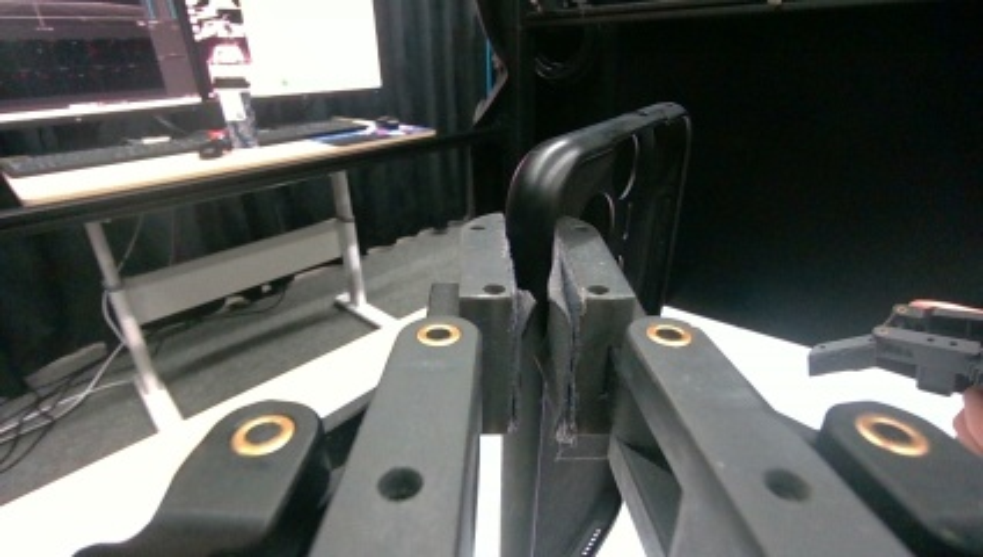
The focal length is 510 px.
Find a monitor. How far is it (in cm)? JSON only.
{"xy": [302, 42], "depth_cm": 157.6}
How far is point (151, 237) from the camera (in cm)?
167.2
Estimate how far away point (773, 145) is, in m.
1.08
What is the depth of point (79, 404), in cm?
158.7
